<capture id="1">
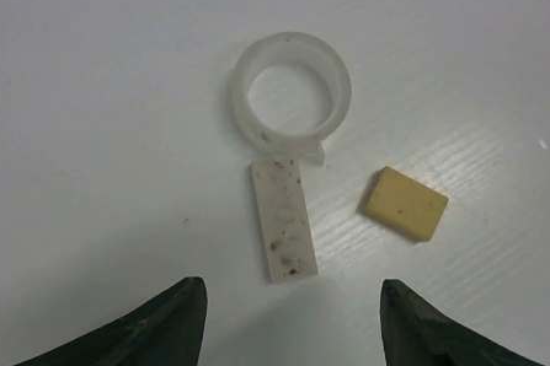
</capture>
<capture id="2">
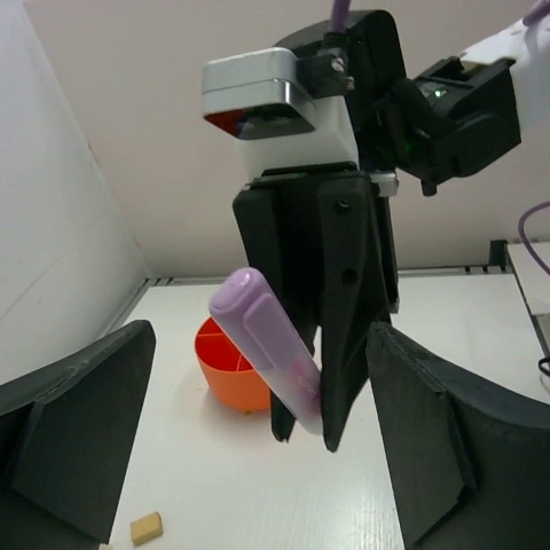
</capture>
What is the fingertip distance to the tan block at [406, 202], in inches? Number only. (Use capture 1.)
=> 3.4
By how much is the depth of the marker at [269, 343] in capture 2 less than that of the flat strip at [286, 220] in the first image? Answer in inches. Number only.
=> 1.8
